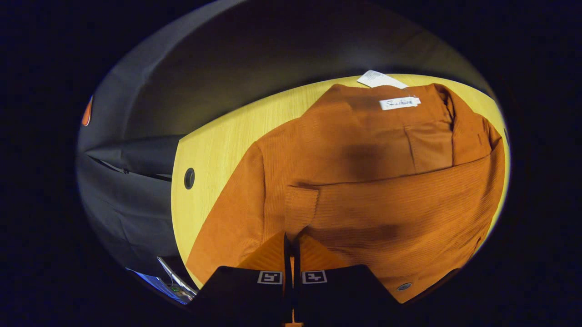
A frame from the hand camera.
Input: I'd like the distance from the camera to pixel (x=356, y=97). Roughly is fine. Reply in plain English.
Output: That's 0.15 m.
Input: what is the distance from camera to pixel (x=211, y=179) minus the distance to pixel (x=268, y=262)
Roughly is fine. Reply in plain English.
Output: It's 0.17 m deeper.
Input: Please determine whether pixel (x=260, y=166) is closer to the camera than pixel (x=201, y=147). Yes or no?
Output: yes
Input: quick q: pixel (x=241, y=100) under 0.5 m from the cam? Yes or no?
Output: yes
Input: Give the depth of pixel (x=319, y=151) relative to the camera. Roughly is fine. Reply in plain English.
Output: Roughly 0.16 m.
Input: Distance, pixel (x=268, y=262) to pixel (x=211, y=179)? Roughly is fine. Reply in plain English.
Output: Close to 0.22 m.
Input: What is the distance between pixel (x=241, y=100) and pixel (x=319, y=151), measured point to point? Roughly is fine. Reply in plain English.
Output: About 0.18 m.
Input: What's the 3D distance pixel (x=356, y=97) to pixel (x=201, y=147)? Roughly is fine. Reply in plain English.
Output: 0.33 m or so.
